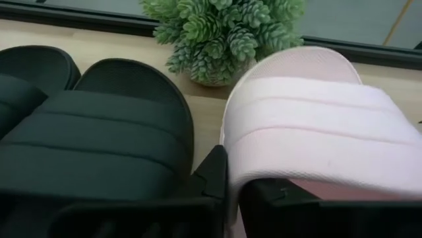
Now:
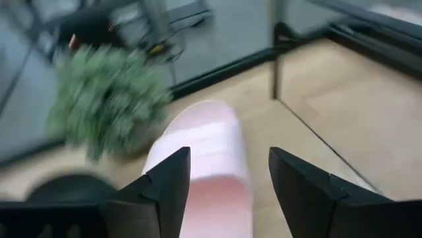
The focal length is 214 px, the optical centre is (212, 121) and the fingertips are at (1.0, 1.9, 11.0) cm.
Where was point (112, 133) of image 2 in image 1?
[216, 48]
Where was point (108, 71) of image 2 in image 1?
out of view
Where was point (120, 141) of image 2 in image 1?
[217, 64]
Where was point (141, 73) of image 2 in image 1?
out of view
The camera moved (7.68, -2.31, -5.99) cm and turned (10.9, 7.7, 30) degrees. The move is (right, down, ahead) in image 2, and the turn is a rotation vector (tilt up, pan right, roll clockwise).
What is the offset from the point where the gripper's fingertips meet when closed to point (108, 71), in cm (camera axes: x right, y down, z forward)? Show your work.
Match in image 1: out of view, so can't triangulate
Depth by eye ≈ 23.2 cm
Right of the camera = (x - centre x) × depth / focal length = (108 - 212) × 23.2 / 214 = -11.3 cm
Down from the camera = (y - centre y) × depth / focal length = (71 - 121) × 23.2 / 214 = -5.4 cm
Offset = (right, down, depth) - fingertips = (-11.3, -5.4, 23.2) - (1.0, 1.9, 11.0) = (-12.3, -7.3, 12.2) cm
Would the fingertips close on that exact spot? no
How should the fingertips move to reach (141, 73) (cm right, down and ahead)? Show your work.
Match in image 1: out of view, so can't triangulate
Depth by eye ≈ 24.9 cm
Right of the camera = (x - centre x) × depth / focal length = (141 - 212) × 24.9 / 214 = -8.3 cm
Down from the camera = (y - centre y) × depth / focal length = (73 - 121) × 24.9 / 214 = -5.6 cm
Offset = (right, down, depth) - fingertips = (-8.3, -5.6, 24.9) - (1.0, 1.9, 11.0) = (-9.3, -7.5, 13.9) cm
Would the fingertips close on that exact spot? no
